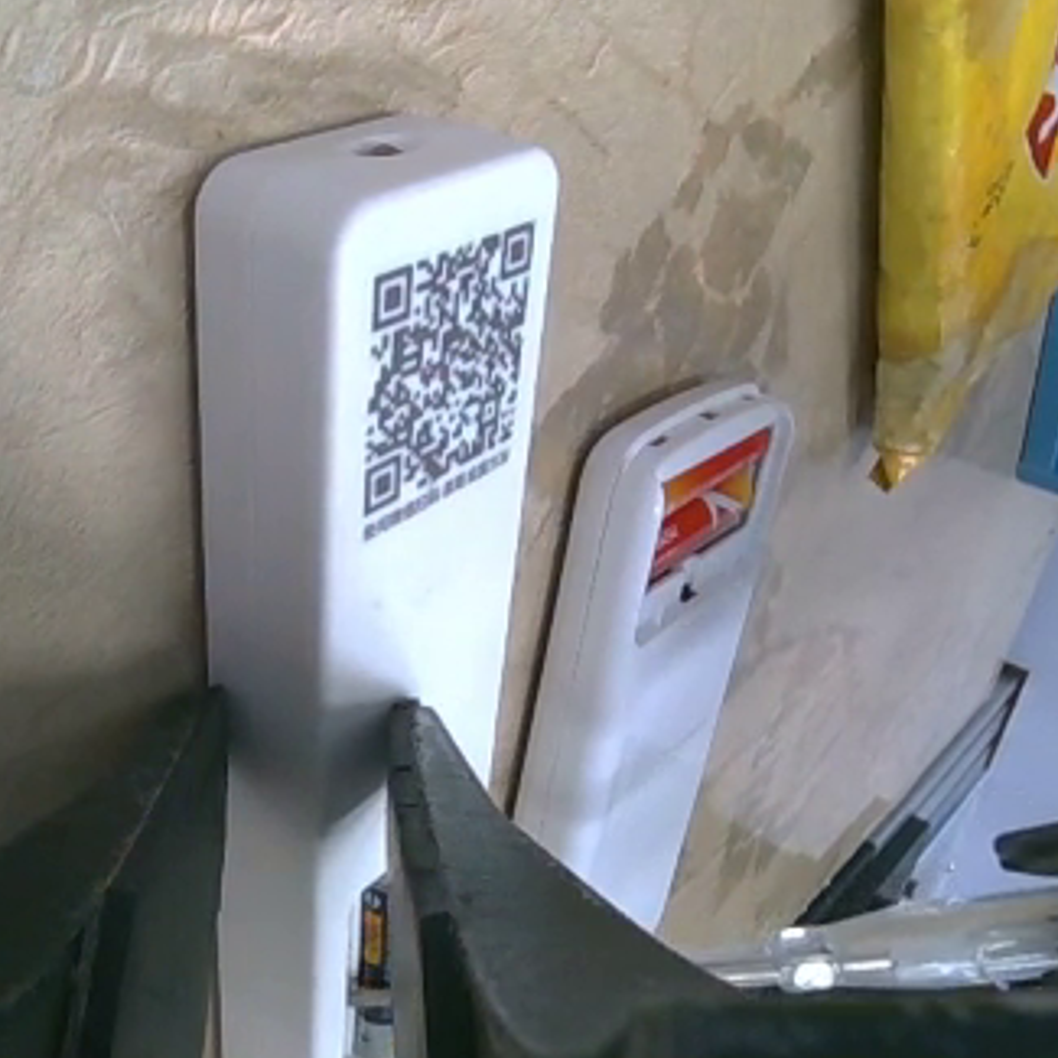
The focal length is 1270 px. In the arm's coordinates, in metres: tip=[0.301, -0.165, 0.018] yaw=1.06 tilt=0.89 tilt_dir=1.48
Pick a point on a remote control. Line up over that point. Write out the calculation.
Remote control: pixel (629, 721)
Spot straight below the gripper: (302, 727)
Error right in the picture ≈ 0.079 m
Error up in the picture ≈ -0.044 m
Picture right, in the arm's axes = (cos(yaw), sin(yaw)) = (cos(1.06), sin(1.06)) = (0.489, 0.872)
Picture up, in the arm's axes = (-sin(yaw), cos(yaw)) = (-0.872, 0.489)
Move = error right × picture right + error up × picture up = 0.079 × (0.489, 0.872) + (-0.044) × (-0.872, 0.489) = (0.077, 0.047) m
New position = tip + move = (0.301, -0.165) + (0.077, 0.047) = (0.378, -0.118) m
Distance to move = √(0.077² + 0.047²) = 0.090 m
Lined up to begin with (within 0.02 m)? 0.090 ≥ 0.02, so no
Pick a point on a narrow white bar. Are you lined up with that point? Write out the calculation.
Narrow white bar: pixel (359, 509)
Spot straight below the gripper: (302, 727)
Error right in the picture ≈ -0.002 m
Error up in the picture ≈ 0.034 m
Picture right, in the arm's axes = (cos(yaw), sin(yaw)) = (cos(1.06), sin(1.06)) = (0.489, 0.872)
Picture up, in the arm's axes = (-sin(yaw), cos(yaw)) = (-0.872, 0.489)
Move = error right × picture right + error up × picture up = -0.002 × (0.489, 0.872) + 0.034 × (-0.872, 0.489) = (-0.031, 0.015) m
New position = tip + move = (0.301, -0.165) + (-0.031, 0.015) = (0.270, -0.150) m
Distance to move = √((-0.031)² + 0.015²) = 0.034 m
Lined up (within 0.02 m)? 0.034 ≥ 0.02, so no
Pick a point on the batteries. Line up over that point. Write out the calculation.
Batteries: pixel (711, 509)
Spot straight below the gripper: (302, 727)
Error right in the picture ≈ 0.103 m
Error up in the picture ≈ -0.014 m, ignoring height (the point only appears above the landing spot because of the viewpoint)
Picture right, in the arm's axes = (cos(yaw), sin(yaw)) = (cos(1.06), sin(1.06)) = (0.489, 0.872)
Picture up, in the arm's axes = (-sin(yaw), cos(yaw)) = (-0.872, 0.489)
Move = error right × picture right + error up × picture up = 0.103 × (0.489, 0.872) + (-0.014) × (-0.872, 0.489) = (0.063, 0.083) m
New position = tip + move = (0.301, -0.165) + (0.063, 0.083) = (0.364, -0.082) m
Distance to move = √(0.063² + 0.083²) = 0.104 m
Lined up to begin with (within 0.02 m)? 0.104 ≥ 0.02, so no
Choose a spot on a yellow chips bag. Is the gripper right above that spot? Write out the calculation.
Yellow chips bag: pixel (1036, 21)
Spot straight below the gripper: (302, 727)
Error right in the picture ≈ 0.200 m
Error up in the picture ≈ 0.060 m
Picture right, in the arm's axes = (cos(yaw), sin(yaw)) = (cos(1.06), sin(1.06)) = (0.489, 0.872)
Picture up, in the arm's axes = (-sin(yaw), cos(yaw)) = (-0.872, 0.489)
Move = error right × picture right + error up × picture up = 0.200 × (0.489, 0.872) + 0.060 × (-0.872, 0.489) = (0.045, 0.204) m
New position = tip + move = (0.301, -0.165) + (0.045, 0.204) = (0.346, 0.039) m
Distance to move = √(0.045² + 0.204²) = 0.209 m
Lined up (within 0.02 m)? 0.209 ≥ 0.02, so no
